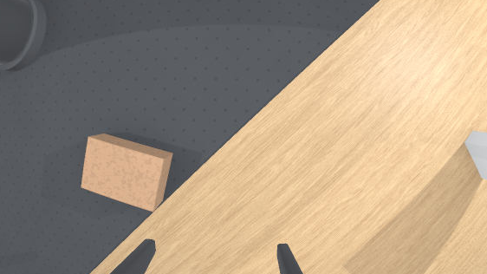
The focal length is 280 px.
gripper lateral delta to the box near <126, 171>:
left by 8.3 centimetres
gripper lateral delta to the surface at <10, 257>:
left by 29.8 centimetres
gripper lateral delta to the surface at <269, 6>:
right by 4.0 centimetres
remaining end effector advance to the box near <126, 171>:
7.8 centimetres
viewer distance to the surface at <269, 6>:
24.1 centimetres
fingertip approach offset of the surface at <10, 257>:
11.0 centimetres
